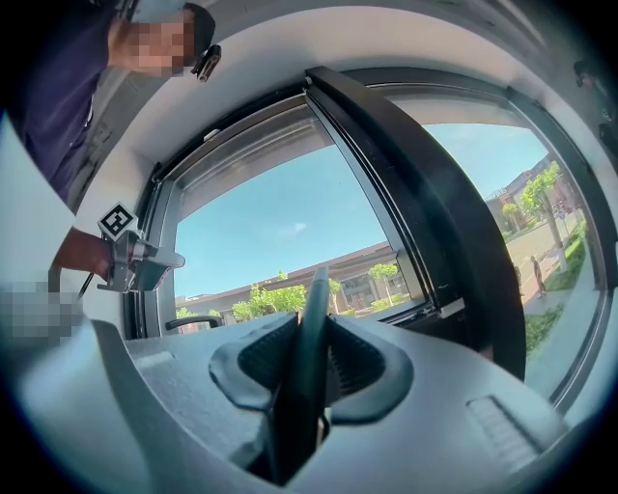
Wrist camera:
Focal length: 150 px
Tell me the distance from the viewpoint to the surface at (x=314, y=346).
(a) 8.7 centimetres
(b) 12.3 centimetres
(a) 8.7 centimetres
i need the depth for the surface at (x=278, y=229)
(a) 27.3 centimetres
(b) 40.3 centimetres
(b) 40.3 centimetres
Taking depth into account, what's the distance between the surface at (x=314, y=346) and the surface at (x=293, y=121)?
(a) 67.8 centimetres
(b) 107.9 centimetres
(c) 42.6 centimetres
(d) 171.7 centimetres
(a) 67.8 centimetres
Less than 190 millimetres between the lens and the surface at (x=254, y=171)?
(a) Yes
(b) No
(b) No
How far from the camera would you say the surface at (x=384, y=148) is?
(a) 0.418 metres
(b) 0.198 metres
(b) 0.198 metres
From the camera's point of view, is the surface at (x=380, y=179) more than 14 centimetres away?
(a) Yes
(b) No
(a) Yes
